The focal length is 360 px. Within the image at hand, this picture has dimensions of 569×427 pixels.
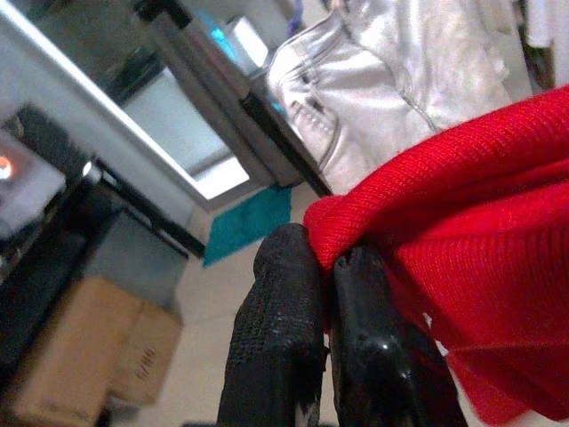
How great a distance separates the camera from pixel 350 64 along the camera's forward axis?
0.401 metres

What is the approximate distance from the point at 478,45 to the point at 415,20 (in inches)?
3.69

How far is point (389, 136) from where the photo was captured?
0.438 m

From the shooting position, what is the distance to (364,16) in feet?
1.399

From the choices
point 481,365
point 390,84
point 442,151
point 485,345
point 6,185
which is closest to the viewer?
point 442,151

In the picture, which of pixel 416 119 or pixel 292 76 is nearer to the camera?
pixel 292 76

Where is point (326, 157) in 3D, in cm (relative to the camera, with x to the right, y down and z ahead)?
(3.9, -5.5, 35.7)

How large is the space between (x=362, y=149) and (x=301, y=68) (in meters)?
0.099

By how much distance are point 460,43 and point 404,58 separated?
80 mm

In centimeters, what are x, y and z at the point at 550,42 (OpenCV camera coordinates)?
(38.1, -24.8, 52.0)

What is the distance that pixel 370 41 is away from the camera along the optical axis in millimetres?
431

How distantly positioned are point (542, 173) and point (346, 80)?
14.00 inches

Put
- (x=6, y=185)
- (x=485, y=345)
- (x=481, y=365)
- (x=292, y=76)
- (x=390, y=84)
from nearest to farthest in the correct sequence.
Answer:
(x=485, y=345), (x=481, y=365), (x=292, y=76), (x=390, y=84), (x=6, y=185)

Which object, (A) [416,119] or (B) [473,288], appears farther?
(A) [416,119]

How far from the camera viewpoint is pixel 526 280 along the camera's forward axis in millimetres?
70

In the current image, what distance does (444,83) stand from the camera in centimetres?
51.1

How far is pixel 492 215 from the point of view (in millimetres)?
72

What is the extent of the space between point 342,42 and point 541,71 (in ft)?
1.330

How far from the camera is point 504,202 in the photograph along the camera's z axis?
2.78 inches

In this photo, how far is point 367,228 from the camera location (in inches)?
2.98

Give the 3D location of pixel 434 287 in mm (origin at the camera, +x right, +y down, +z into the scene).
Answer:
(34, 17, 84)

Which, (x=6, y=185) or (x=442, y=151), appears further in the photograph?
(x=6, y=185)

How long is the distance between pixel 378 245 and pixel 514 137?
0.035m
